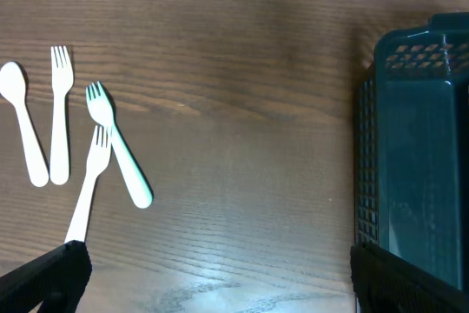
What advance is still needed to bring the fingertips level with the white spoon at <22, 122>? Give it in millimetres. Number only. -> 255
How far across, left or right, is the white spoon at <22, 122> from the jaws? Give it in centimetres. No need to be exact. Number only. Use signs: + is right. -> -24
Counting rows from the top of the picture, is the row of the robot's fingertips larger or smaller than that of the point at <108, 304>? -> smaller
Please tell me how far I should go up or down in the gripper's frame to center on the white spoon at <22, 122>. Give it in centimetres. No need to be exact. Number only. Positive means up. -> -4
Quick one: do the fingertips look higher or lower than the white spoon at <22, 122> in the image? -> lower
